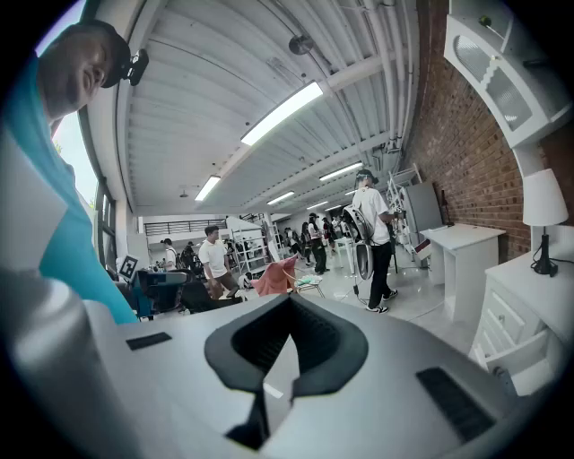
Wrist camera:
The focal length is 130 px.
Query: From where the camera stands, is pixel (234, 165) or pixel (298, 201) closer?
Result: Pixel (234, 165)
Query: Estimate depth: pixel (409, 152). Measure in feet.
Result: 7.6 feet
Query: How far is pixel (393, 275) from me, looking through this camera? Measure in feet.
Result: 7.0 feet
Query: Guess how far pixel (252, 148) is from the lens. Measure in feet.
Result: 6.8 feet
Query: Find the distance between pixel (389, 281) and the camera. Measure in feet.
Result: 6.6 feet
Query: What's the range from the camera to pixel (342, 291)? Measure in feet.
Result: 7.4 feet
